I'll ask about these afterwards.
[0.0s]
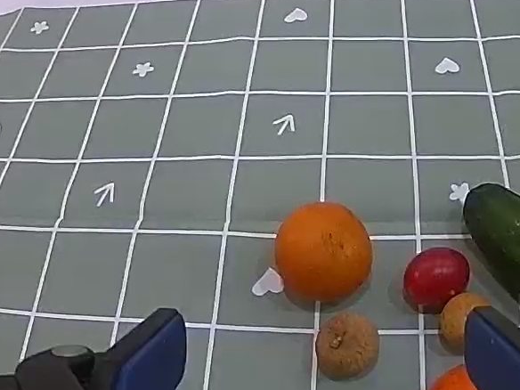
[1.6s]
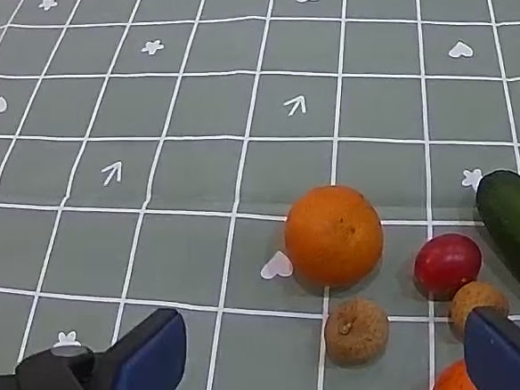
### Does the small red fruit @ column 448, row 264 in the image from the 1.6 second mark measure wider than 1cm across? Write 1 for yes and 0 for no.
1

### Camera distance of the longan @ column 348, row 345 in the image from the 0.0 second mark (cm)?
27.2cm

